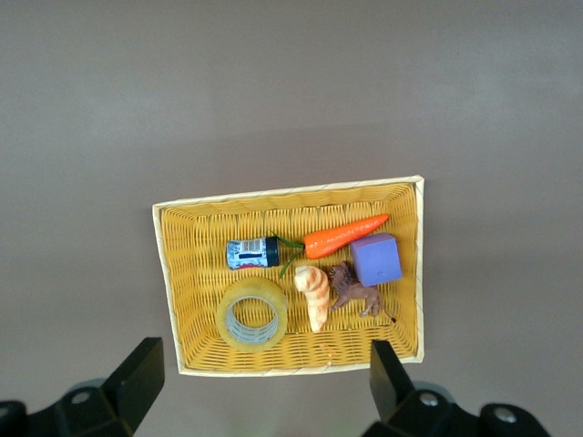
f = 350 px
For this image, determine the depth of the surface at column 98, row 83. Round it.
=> 21 in
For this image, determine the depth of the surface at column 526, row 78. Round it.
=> 21 in
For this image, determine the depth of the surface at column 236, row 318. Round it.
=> 23 in
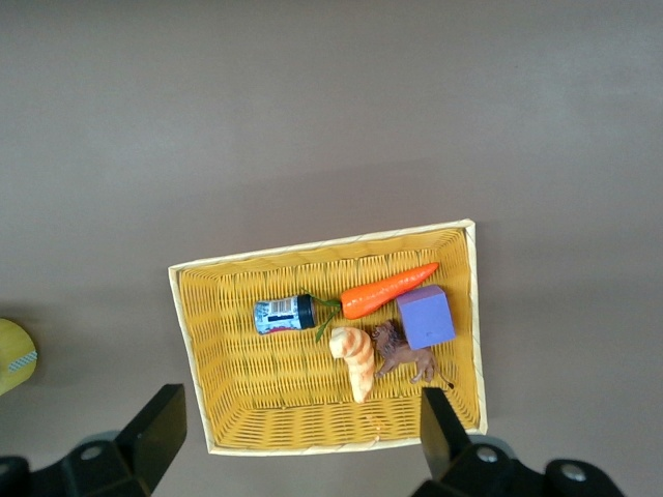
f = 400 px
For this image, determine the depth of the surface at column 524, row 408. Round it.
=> 23 in
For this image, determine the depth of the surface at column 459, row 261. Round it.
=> 20 in
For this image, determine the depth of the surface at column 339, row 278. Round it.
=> 22 in
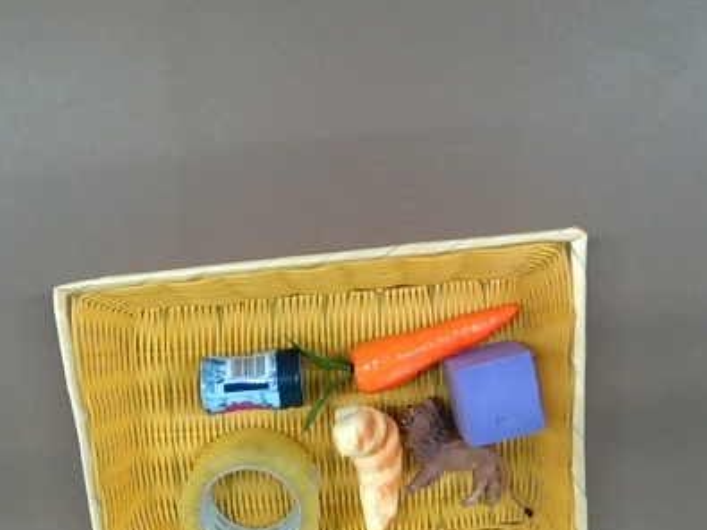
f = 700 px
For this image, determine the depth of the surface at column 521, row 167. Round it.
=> 22 in
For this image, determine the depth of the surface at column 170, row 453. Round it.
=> 23 in
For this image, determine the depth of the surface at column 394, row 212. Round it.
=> 22 in
